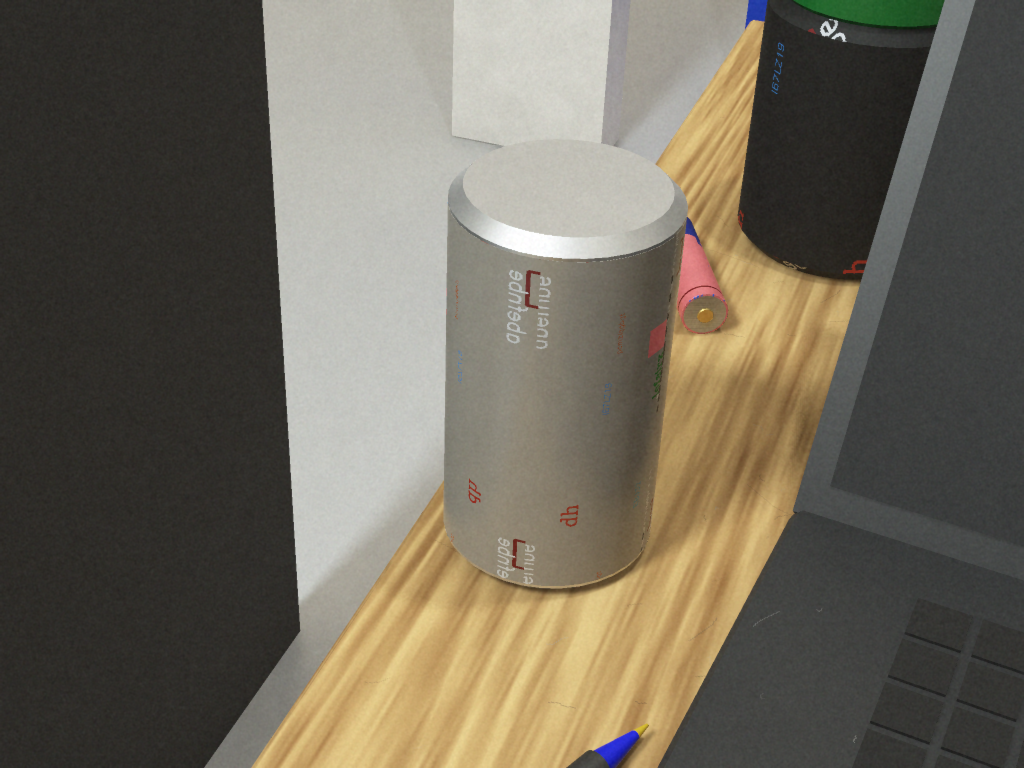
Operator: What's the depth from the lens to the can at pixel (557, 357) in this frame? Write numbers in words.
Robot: Forty centimetres
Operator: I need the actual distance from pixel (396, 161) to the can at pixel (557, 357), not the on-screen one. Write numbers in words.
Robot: One hundred sixty-seven centimetres
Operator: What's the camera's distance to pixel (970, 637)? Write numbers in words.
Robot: Forty-three centimetres
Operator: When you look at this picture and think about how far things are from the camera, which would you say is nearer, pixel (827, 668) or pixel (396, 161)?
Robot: Pixel (827, 668)
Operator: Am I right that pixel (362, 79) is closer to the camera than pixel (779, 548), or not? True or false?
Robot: False
